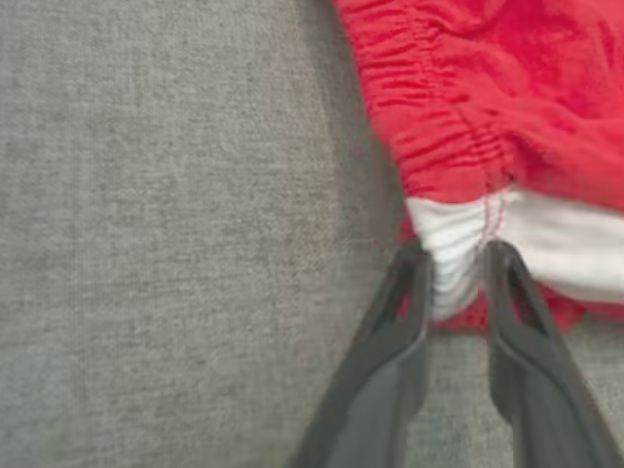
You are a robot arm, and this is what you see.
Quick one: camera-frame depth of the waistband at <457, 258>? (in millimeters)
Its depth is about 101 millimeters.
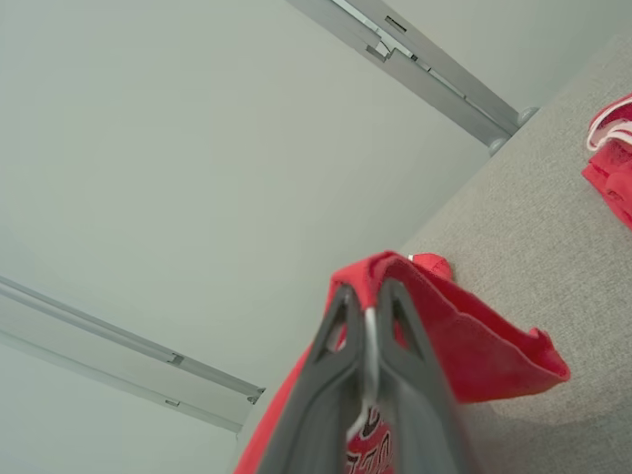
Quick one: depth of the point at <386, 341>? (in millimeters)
Its depth is about 80 millimeters.
